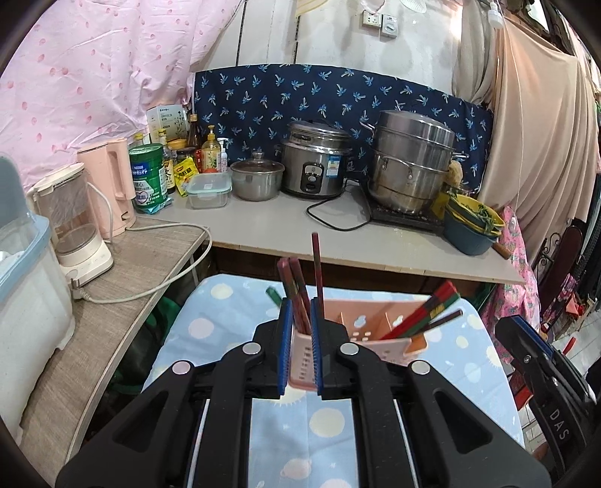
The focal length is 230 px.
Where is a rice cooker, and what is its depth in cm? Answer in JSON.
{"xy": [316, 151], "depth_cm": 70.6}
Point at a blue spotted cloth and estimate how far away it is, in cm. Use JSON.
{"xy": [251, 104], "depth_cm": 88.5}
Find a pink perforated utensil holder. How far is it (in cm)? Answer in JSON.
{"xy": [366, 321], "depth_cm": 29.8}
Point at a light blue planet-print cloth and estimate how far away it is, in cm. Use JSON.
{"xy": [301, 436], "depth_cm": 23.2}
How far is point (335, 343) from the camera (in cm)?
8.7
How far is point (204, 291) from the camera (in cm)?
45.3
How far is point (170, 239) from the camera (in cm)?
48.0
